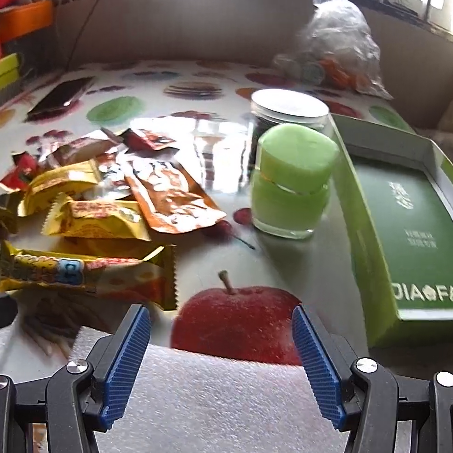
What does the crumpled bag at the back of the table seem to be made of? Clear plastic
Which is the more faraway one, the green jar at (291, 187) or the green open box at (429, 220)? the green open box
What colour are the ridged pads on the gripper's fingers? The ridged pads are blue.
narrower than 8 centimetres, the green jar at (291, 187)? True or false? true
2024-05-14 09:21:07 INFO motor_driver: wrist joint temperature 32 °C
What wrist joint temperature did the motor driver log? 32 °C
How long is the green jar at (291, 187) from one end to the other? A rough figure will do. around 8 centimetres
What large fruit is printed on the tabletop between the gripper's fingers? A big red apple with a stem is printed there.
